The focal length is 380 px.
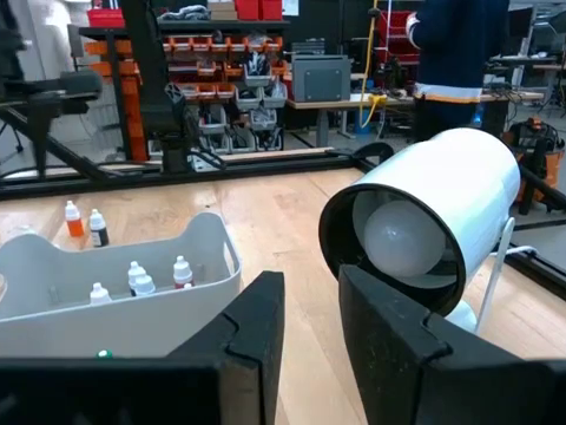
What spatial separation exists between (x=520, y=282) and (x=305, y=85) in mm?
1605

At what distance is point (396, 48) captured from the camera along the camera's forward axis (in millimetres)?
2948

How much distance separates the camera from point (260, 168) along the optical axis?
724 millimetres

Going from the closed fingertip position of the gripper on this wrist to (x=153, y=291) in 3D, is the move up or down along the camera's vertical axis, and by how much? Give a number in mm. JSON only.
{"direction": "down", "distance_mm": 57}

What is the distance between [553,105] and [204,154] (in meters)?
4.197

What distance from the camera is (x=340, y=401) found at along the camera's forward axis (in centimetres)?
28.0

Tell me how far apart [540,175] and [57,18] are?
149.88 inches

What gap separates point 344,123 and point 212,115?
110.9 cm

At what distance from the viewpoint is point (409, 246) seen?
0.264 m

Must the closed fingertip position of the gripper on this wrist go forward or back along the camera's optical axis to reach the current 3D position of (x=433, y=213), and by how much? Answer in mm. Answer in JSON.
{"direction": "forward", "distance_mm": 111}

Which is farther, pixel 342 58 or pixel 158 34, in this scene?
pixel 342 58

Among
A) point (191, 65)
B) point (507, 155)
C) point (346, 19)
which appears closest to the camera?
point (507, 155)

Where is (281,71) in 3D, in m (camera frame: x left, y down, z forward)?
(0.010, -0.689, 1.860)

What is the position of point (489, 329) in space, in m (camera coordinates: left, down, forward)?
(-0.187, 0.106, 0.347)

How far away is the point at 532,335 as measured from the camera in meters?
0.340

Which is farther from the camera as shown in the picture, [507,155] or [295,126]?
[295,126]

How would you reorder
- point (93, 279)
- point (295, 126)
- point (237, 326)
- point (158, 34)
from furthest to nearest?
point (295, 126) > point (158, 34) > point (93, 279) > point (237, 326)

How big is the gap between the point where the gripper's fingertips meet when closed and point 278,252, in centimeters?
38.0

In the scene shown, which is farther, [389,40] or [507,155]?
[389,40]

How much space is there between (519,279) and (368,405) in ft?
1.333

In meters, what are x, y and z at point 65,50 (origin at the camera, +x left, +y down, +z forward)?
(1.896, -1.412, 3.243)

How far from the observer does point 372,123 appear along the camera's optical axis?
8.202 feet

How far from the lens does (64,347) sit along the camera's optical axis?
25.4 cm

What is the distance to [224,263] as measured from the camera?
37.5 centimetres

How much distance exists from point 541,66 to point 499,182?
421.2cm

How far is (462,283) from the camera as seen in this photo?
0.230 metres

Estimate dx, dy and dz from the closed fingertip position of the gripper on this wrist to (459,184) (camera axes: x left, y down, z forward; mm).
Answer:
(-103, -36, 133)
